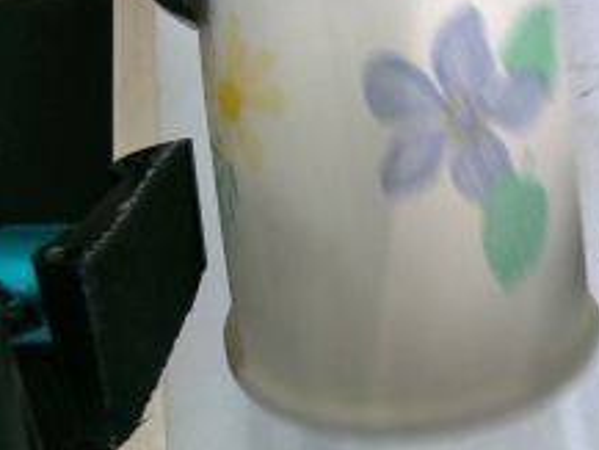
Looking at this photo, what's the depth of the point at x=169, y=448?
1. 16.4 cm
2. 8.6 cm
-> 1.
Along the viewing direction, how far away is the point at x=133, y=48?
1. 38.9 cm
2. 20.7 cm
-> 2.
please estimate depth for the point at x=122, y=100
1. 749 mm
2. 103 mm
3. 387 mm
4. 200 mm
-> 4.
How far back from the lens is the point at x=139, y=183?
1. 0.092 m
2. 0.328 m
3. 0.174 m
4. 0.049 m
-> 1.
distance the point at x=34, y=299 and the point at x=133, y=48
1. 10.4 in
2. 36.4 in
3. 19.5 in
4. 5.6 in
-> 4.
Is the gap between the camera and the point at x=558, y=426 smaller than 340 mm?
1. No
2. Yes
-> 2.
